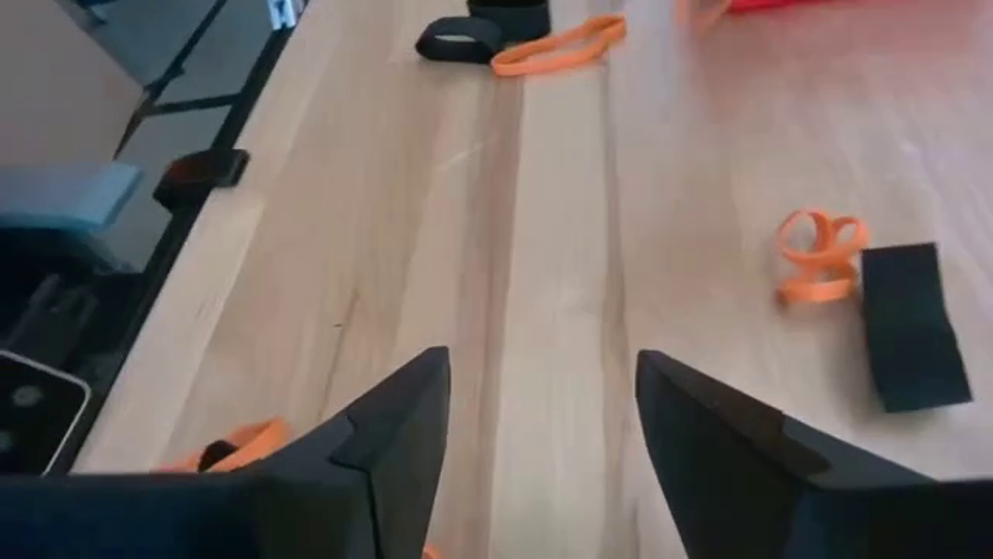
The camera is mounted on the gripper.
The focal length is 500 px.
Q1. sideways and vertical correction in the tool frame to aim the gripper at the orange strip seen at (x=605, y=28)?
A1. 0.051 metres right, then 0.092 metres up

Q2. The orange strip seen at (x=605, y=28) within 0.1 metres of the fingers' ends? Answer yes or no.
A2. No

